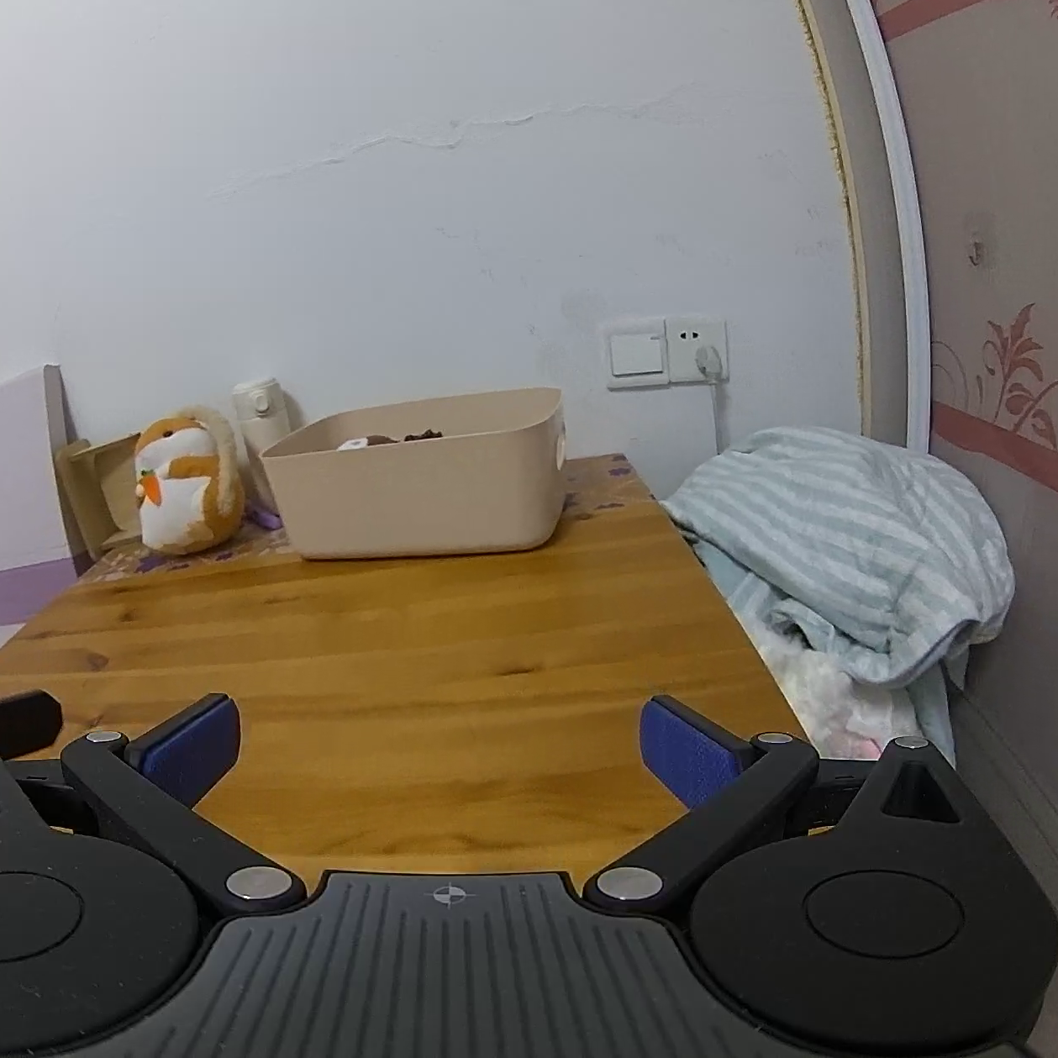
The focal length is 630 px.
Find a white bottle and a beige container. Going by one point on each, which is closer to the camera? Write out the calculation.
White bottle: pixel (258, 403), depth ≈ 75.7 cm
Beige container: pixel (486, 486), depth ≈ 55.1 cm
Compare the depths: 55.1 < 75.7
Closer to the camera: beige container
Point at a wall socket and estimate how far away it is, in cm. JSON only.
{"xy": [687, 331], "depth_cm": 76.0}
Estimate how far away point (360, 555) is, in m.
0.623
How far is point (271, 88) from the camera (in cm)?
64.8
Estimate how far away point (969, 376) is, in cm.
53.9
